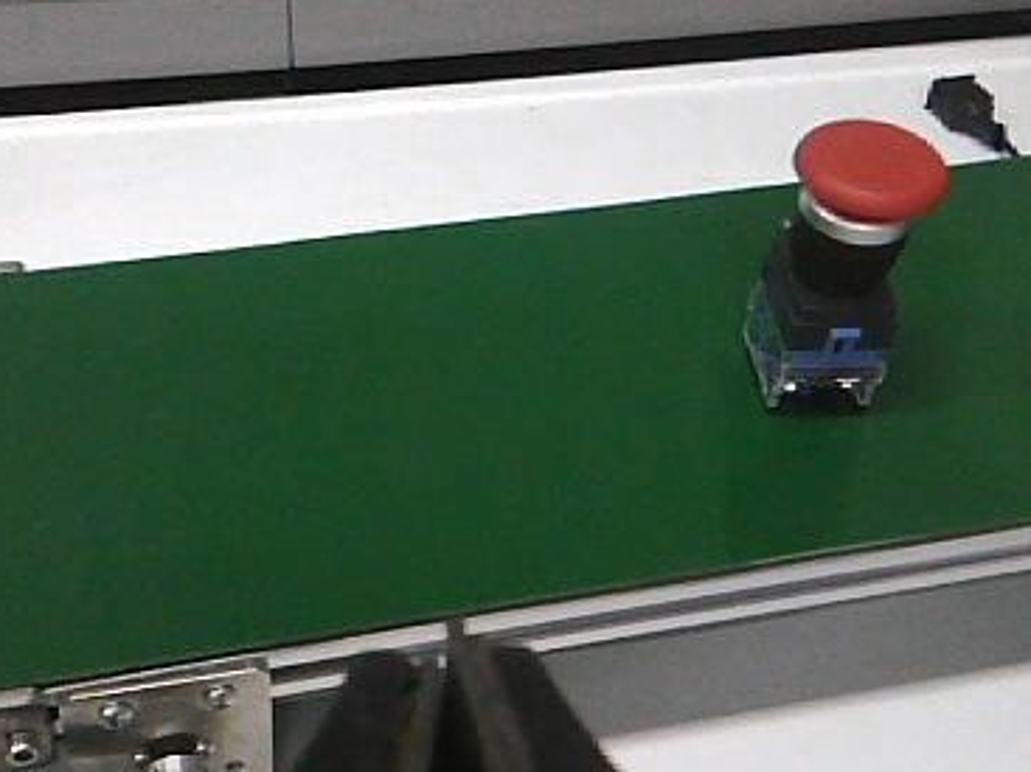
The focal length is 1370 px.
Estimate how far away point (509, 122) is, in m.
0.600
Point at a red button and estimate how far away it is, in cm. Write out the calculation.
Position in the image: (866, 169)
Endpoints: (799, 171), (948, 171)
Size in pixels = 948 - 799 = 149 px
True size: about 3.5 cm
Depth = focal length * true size / size in pixels = 1370 * 3.5 / 149 = 32.2 cm
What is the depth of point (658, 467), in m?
0.371
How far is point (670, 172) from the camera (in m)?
0.579
